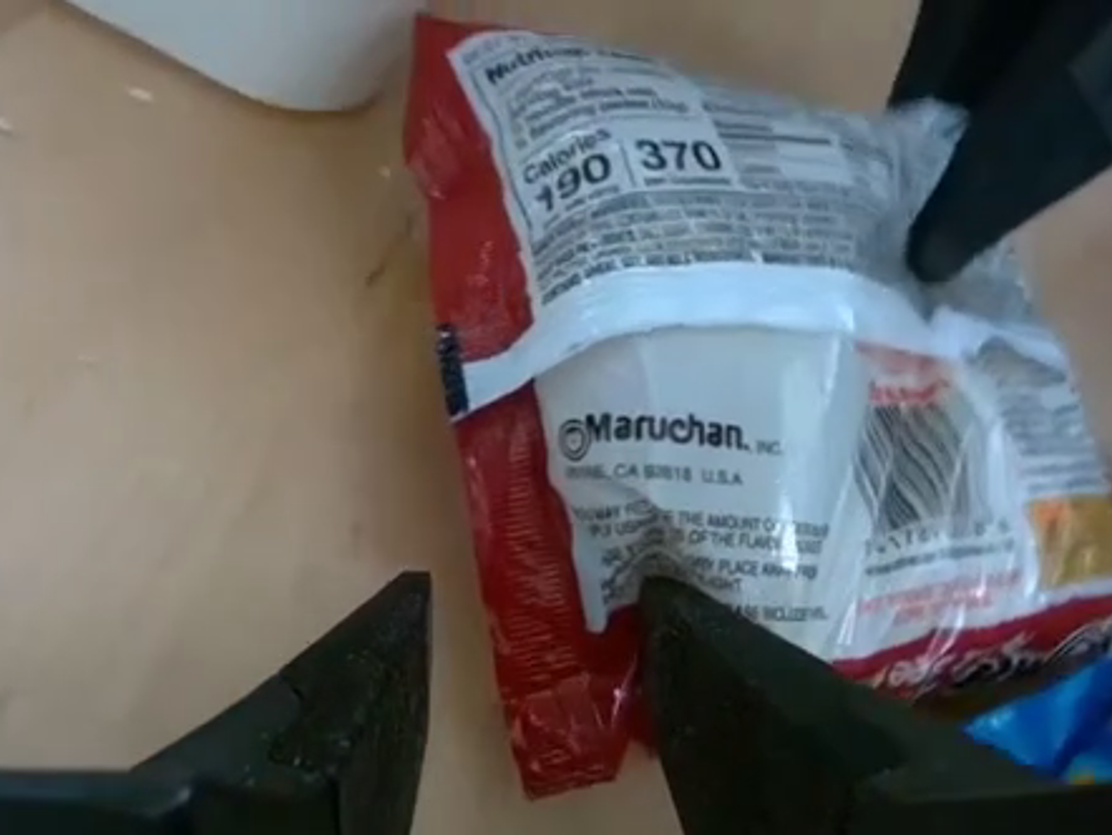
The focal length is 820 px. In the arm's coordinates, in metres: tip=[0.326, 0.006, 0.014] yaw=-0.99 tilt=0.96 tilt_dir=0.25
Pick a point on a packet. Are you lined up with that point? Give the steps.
Packet: at (771, 426)
Spot straight below the gripper: (533, 602)
Gap right in the image: about 0.020 m
Gap up in the image: about 0.017 m
Image right, in the arm's axes = (cos(yaw), sin(yaw)) = (cos(-0.99), sin(-0.99)) = (0.549, -0.836)
Image up, in the arm's axes = (-sin(yaw), cos(yaw)) = (0.836, 0.549)
Move = gap right * image right + gap up * image up = 0.020 * (0.549, -0.836) + 0.017 * (0.836, 0.549) = (0.025, -0.007) m
Target = tip + move = (0.326, 0.006) + (0.025, -0.007) = (0.351, -0.001) m
Distance to move = sqrt(0.025^2 + (-0.007)^2) = 0.026 m
Lined up (within 0.02 m)? 0.026 >= 0.02, so no
